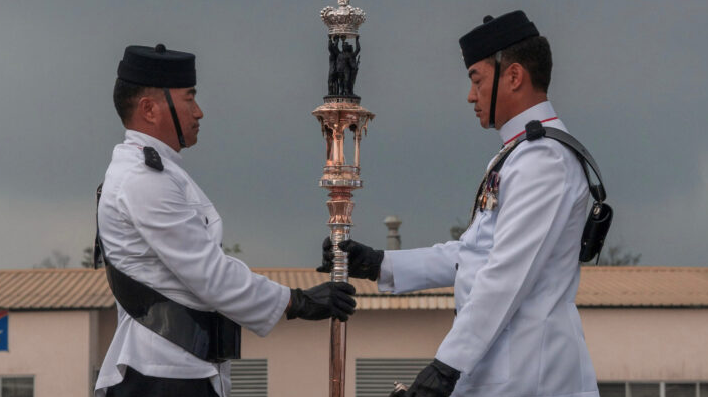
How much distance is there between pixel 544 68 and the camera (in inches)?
329

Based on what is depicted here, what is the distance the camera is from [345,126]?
10.2 m

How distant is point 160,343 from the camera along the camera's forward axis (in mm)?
8315

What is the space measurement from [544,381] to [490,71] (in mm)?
1231

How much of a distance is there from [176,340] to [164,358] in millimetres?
82

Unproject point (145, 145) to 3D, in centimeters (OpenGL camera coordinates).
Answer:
(-79, 20, -871)

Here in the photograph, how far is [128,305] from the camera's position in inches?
332

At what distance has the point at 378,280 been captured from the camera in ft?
32.3

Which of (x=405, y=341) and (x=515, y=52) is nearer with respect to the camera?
(x=515, y=52)

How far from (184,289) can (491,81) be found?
1362 millimetres

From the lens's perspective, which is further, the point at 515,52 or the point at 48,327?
the point at 48,327

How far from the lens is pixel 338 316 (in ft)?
29.8

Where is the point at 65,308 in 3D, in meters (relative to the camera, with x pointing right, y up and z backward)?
(-5.48, -2.09, -43.32)

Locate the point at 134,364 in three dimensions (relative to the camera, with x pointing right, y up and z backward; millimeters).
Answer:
(-800, -606, -8321)

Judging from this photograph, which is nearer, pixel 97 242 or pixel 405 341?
pixel 97 242

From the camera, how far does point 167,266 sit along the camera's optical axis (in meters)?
8.29

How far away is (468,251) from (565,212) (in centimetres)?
54

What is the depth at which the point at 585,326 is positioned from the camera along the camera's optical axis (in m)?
44.0

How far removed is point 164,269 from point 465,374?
3.97 ft

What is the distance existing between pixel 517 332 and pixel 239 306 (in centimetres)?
115

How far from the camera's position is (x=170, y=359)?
8307 millimetres
